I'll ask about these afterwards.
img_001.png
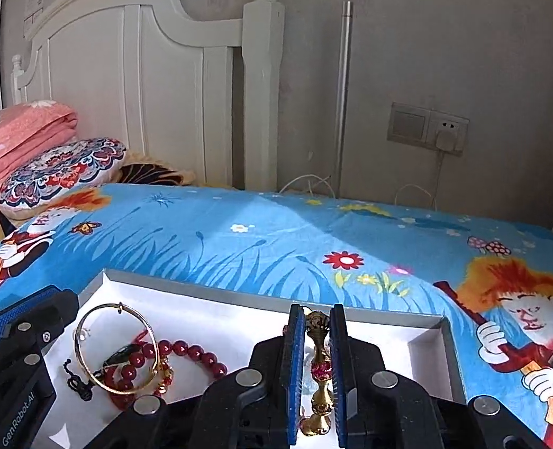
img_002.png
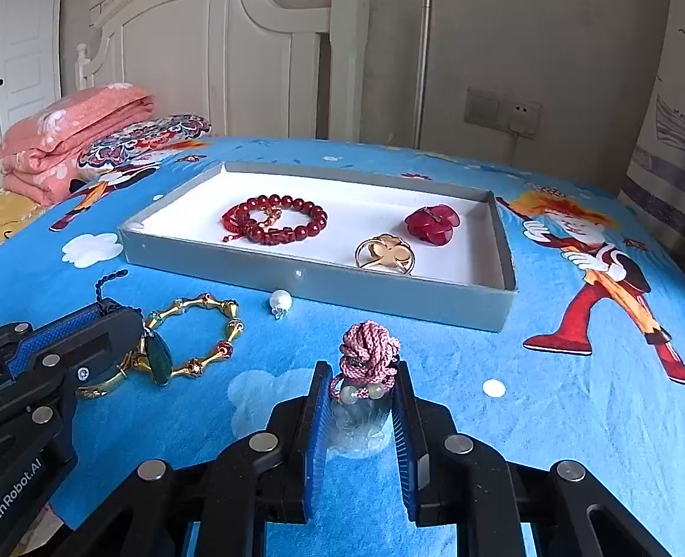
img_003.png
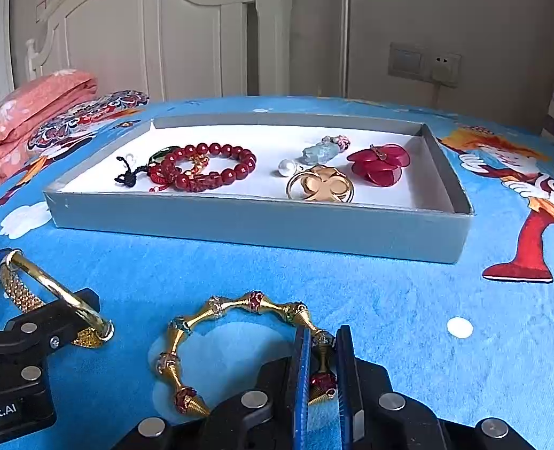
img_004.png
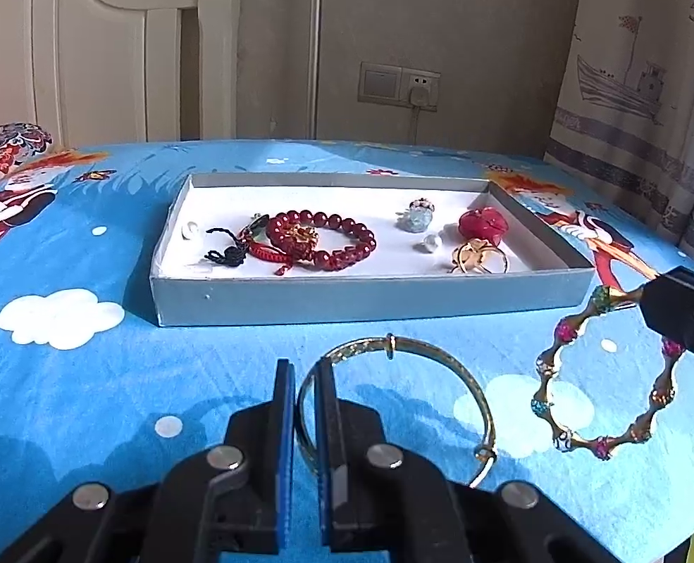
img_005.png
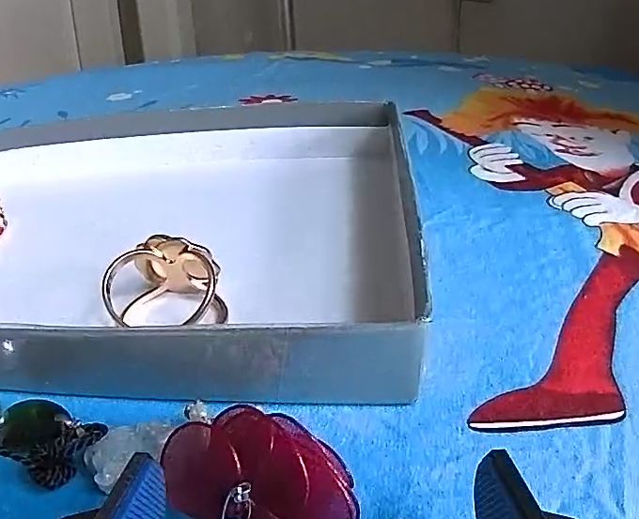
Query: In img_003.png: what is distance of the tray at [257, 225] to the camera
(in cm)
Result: 17.7 centimeters
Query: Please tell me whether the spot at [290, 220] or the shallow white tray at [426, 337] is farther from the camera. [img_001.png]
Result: the spot at [290, 220]
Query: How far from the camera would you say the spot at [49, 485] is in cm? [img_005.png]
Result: 14.0 centimeters
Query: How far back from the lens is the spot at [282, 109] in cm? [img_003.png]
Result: 45.2 centimeters
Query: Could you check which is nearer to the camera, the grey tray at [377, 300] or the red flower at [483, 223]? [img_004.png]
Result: the grey tray
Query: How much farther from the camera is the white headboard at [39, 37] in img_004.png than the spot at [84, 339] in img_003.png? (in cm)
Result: 57.9 centimeters
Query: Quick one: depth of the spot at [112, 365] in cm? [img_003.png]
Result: 12.3 centimeters
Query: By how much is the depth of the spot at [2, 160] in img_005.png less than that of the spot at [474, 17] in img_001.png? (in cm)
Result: 17.7 centimeters
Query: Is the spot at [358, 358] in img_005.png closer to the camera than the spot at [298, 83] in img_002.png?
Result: yep
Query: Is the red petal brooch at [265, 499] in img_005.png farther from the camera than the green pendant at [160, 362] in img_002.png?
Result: nope
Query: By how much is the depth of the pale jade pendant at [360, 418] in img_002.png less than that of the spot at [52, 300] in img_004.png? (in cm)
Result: 12.0 centimeters
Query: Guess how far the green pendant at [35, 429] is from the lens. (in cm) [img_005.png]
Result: 15.0 centimeters
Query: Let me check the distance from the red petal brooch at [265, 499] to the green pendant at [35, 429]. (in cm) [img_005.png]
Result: 8.3 centimeters
